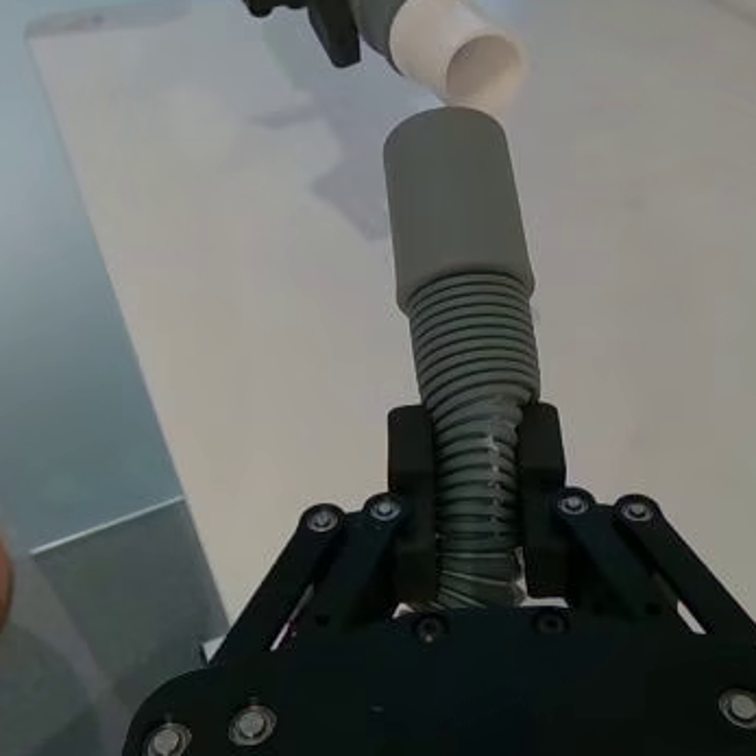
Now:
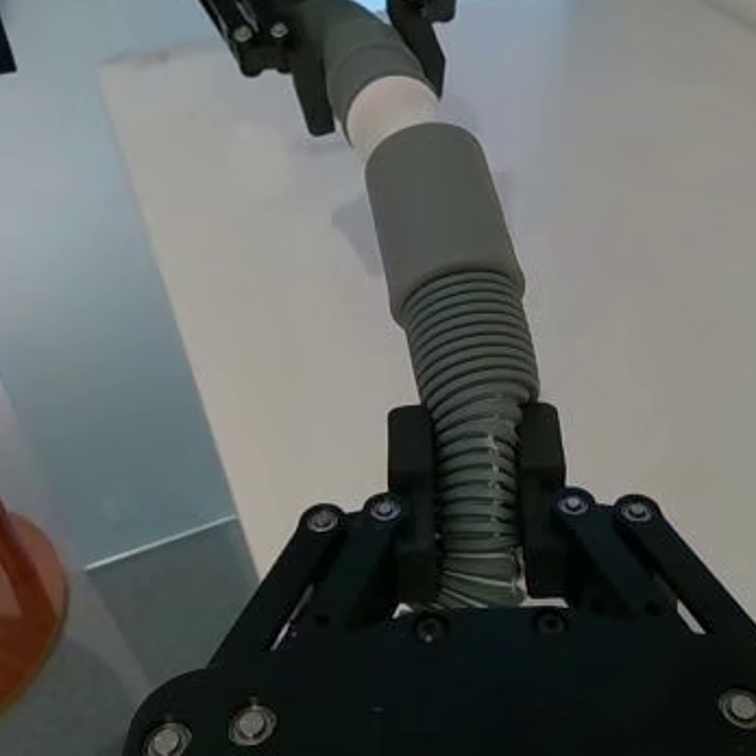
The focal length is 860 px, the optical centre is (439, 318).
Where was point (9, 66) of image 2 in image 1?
out of view
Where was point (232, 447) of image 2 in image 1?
[175, 420]
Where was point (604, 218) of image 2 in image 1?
[554, 185]
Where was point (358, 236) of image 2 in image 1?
[304, 203]
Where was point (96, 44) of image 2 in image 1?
[27, 8]
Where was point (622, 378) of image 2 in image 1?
[573, 343]
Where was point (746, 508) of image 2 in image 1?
[698, 470]
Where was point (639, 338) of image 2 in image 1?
[590, 303]
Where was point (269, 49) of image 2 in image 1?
moved
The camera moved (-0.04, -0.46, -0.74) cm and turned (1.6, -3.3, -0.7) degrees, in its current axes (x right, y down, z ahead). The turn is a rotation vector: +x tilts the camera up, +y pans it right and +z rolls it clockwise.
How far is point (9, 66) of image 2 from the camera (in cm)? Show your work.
Same point in image 1: out of view, so can't triangulate
Depth by eye ≈ 76.7 cm
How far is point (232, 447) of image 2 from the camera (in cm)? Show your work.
Same point in image 1: (175, 420)
Lens distortion: small
Without the rotation = (175, 420) rotated by (-1.6, 3.3, 0.7) degrees = (226, 440)
Disparity in y = 440 − 447 = -7 px, too small to triangulate
Depth by eye ≈ 36.5 cm
